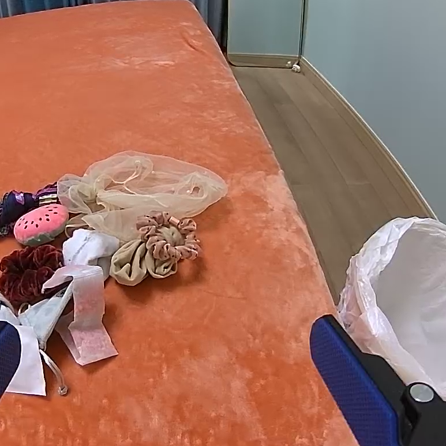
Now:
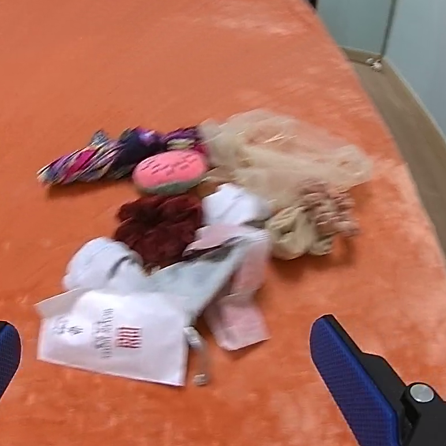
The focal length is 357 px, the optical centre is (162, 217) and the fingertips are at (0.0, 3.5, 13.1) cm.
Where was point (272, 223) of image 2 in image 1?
[114, 257]
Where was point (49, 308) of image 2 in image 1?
out of view
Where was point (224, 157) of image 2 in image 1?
[77, 206]
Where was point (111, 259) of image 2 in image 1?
out of view
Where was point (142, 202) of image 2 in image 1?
[16, 253]
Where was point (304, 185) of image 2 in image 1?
[140, 219]
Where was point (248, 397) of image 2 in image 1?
[101, 402]
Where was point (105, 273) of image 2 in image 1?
out of view
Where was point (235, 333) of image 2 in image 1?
[83, 352]
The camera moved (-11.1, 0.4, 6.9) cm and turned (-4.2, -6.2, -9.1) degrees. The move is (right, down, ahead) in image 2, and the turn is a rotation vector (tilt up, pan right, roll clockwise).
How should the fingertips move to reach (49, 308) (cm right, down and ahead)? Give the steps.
In image 1: out of view, so can't triangulate
Depth by eye ≈ 25.5 cm
Right of the camera ≈ -8.6 cm
Down from the camera ≈ 6.9 cm
Offset = (right, down, depth) - fingertips = (-8.6, 6.9, 25.5) - (0.0, 3.5, 13.1) = (-8.6, 3.4, 12.4) cm
If I closed now, would that point be between the fingertips? no
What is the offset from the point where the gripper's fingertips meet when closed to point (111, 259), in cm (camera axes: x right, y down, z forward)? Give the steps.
In image 1: out of view, so can't triangulate
Depth by eye ≈ 26.5 cm
Right of the camera = (x - centre x) × depth / focal length = (111 - 162) × 26.5 / 357 = -3.8 cm
Down from the camera = (y - centre y) × depth / focal length = (259 - 217) × 26.5 / 357 = 3.1 cm
Offset = (right, down, depth) - fingertips = (-3.8, 3.1, 26.5) - (0.0, 3.5, 13.1) = (-3.8, -0.4, 13.4) cm
If I closed now, would that point be between the fingertips? no
